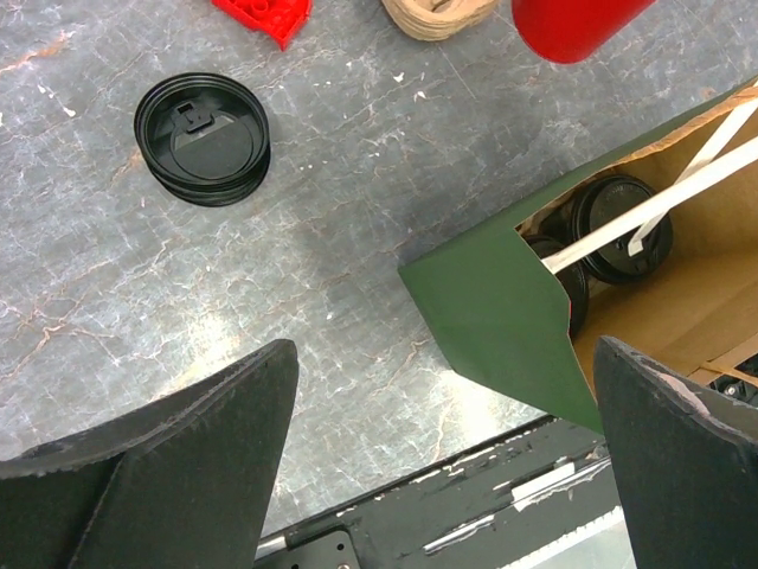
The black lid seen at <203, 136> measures 91 millimeters across.
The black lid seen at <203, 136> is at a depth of 387 millimeters.
